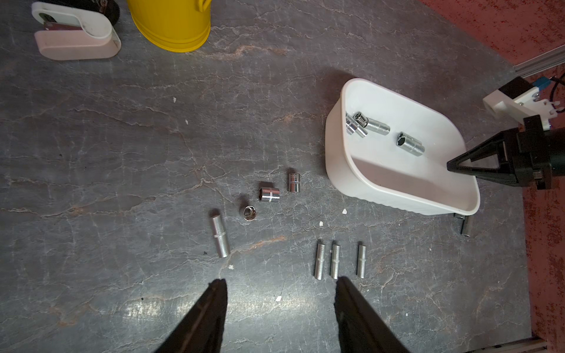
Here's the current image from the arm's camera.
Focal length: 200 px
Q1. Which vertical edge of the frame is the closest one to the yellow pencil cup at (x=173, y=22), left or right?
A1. Left.

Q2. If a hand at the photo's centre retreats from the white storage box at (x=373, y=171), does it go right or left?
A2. Left.

